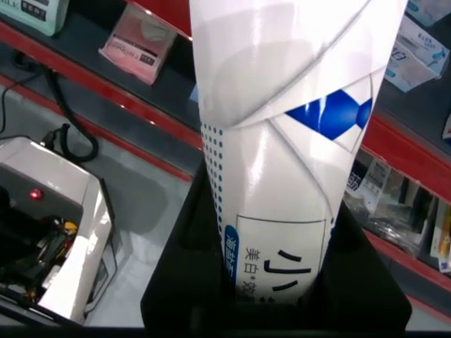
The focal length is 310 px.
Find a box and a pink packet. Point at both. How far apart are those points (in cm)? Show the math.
Box: at (419, 54), depth ≈ 27.0 cm
Pink packet: at (135, 48), depth ≈ 63.5 cm
Gap in the image plane ≈ 38.7 cm
Depth gap = 63.5 - 27.0 = 36.5 cm
Total distance = √(gap in the image plane² + depth gap²) = √(38.7² + 36.5²) = 53.2 cm
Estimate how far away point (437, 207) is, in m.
0.789
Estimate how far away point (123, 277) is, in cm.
114.2
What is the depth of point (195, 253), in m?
0.078
